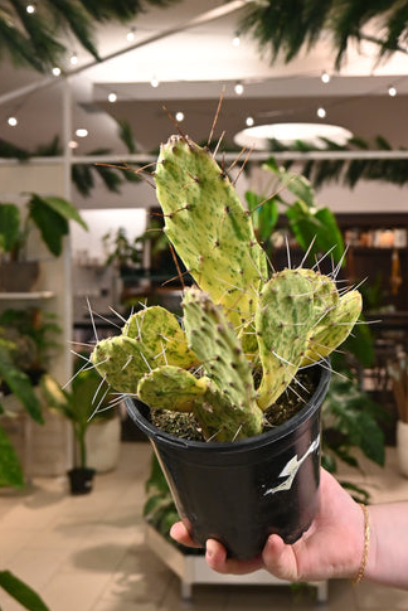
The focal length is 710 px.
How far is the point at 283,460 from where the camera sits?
674 mm

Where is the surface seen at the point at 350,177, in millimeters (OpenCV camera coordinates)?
(947, -829, 4524)

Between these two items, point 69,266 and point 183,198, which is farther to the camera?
point 69,266

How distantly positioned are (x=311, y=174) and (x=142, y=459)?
248cm

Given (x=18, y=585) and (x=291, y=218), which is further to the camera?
(x=291, y=218)

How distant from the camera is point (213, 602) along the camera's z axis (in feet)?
9.65

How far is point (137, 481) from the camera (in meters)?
4.78

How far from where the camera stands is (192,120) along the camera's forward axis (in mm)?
6022

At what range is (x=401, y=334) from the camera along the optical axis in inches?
260

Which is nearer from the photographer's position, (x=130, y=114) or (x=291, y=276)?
(x=291, y=276)

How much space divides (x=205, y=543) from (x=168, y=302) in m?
5.31

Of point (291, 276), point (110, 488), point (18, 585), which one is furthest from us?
point (110, 488)

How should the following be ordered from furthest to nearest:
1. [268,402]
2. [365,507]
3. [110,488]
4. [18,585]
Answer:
1. [110,488]
2. [18,585]
3. [365,507]
4. [268,402]

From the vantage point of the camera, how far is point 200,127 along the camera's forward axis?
6062mm

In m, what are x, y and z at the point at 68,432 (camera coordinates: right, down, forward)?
(-0.90, 0.85, 4.80)

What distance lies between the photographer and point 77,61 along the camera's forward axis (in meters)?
5.55

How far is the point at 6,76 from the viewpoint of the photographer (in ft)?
17.7

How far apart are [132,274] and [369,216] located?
356 cm

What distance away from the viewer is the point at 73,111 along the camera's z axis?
21.2 ft

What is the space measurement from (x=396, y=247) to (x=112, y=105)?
3.99 meters

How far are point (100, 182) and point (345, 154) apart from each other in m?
1.96

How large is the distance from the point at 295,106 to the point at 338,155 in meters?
1.89

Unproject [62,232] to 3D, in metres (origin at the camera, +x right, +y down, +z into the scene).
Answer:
(-0.88, -0.46, 4.47)
